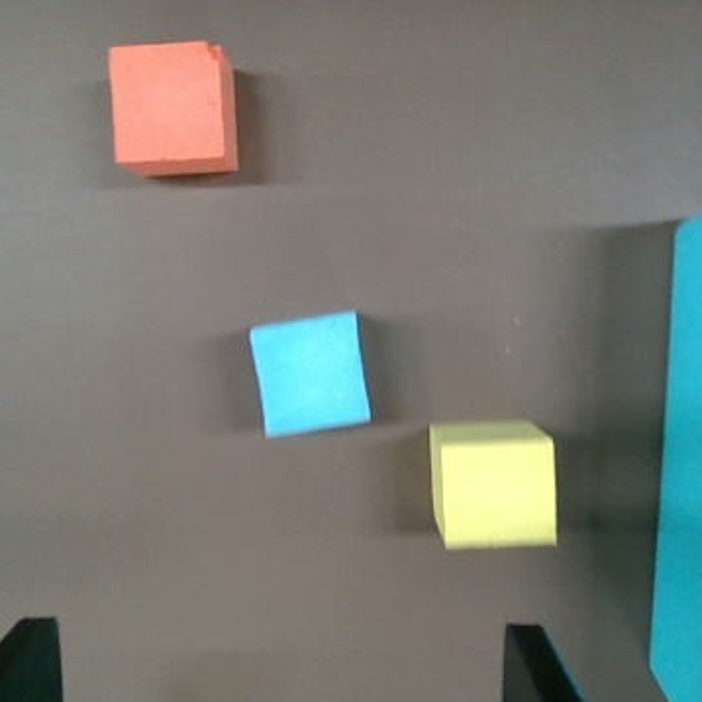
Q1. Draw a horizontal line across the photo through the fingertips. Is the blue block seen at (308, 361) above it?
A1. yes

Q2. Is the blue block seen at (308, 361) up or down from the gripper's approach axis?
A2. up

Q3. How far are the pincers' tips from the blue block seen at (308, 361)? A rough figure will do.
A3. 27 centimeters

